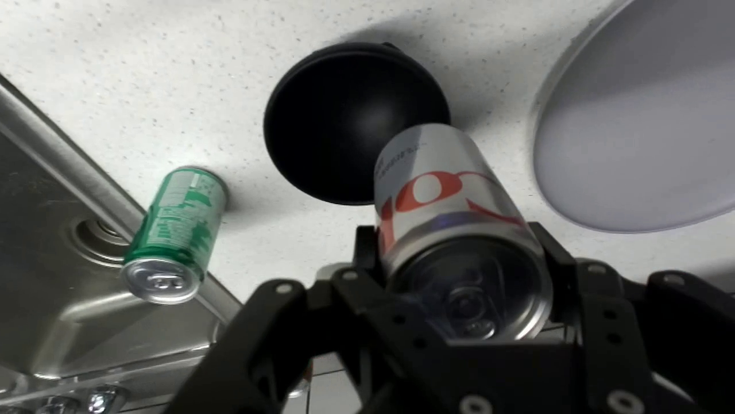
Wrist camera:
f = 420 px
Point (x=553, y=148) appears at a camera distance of 14.0 in.
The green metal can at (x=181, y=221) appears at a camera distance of 12.4 in.
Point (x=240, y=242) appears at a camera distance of 17.1 in.
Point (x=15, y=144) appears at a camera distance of 14.7 in.
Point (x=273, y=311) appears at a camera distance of 4.2 in.
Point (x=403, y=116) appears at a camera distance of 12.3 in.
